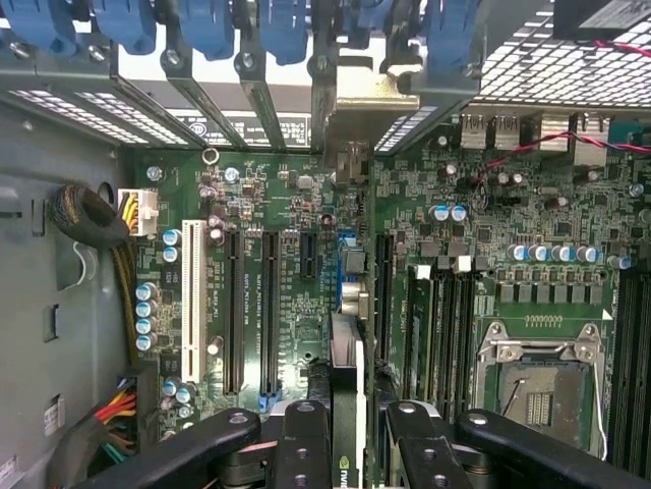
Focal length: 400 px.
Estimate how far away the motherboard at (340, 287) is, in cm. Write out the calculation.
True size ≈ 27.3 cm
Endpoints: (138, 278), (616, 301)
Apparent size = sqrt((616 - 138)^2 + (301 - 278)^2) = 479 px
Distance = focal length * true size / apparent size = 400 * 27.3 / 479 = 22.8 cm
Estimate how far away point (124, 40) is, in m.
0.099
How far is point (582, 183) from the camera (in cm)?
22.1
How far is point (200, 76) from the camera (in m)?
0.113
